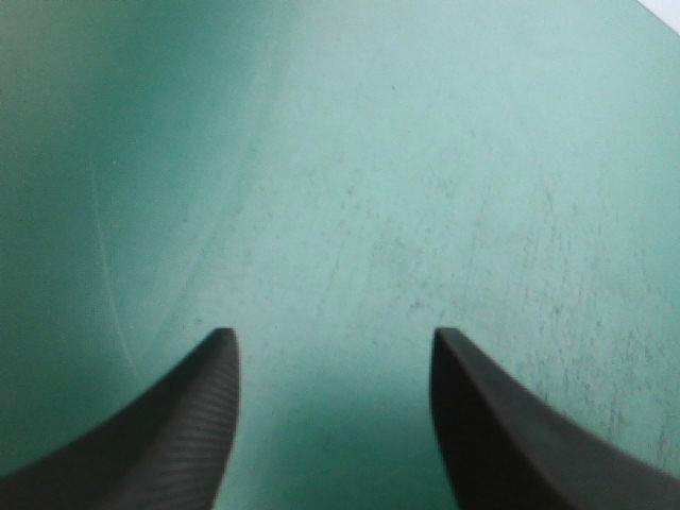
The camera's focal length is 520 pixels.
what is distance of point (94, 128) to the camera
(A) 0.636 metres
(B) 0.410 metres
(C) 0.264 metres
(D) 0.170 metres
C

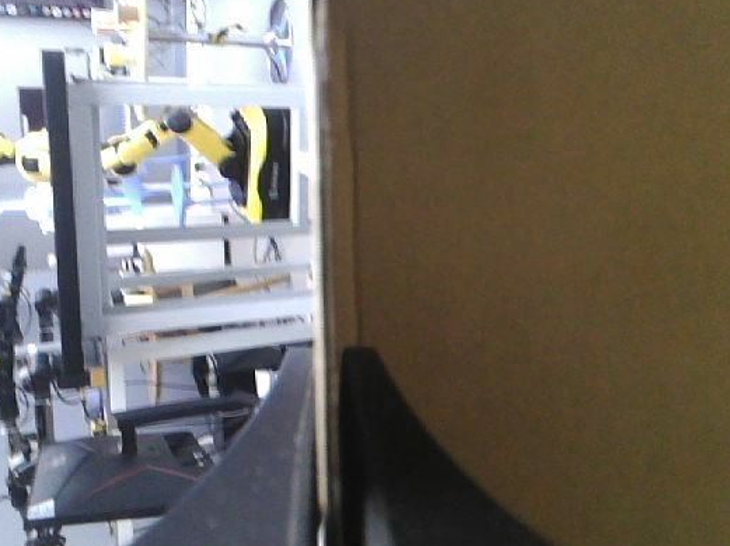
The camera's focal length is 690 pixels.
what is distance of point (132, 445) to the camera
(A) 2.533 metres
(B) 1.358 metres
B

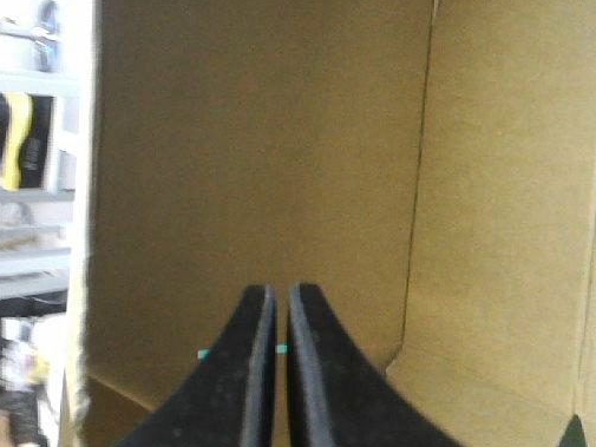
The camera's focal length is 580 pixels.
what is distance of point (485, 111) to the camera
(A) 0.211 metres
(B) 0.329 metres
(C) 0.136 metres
B

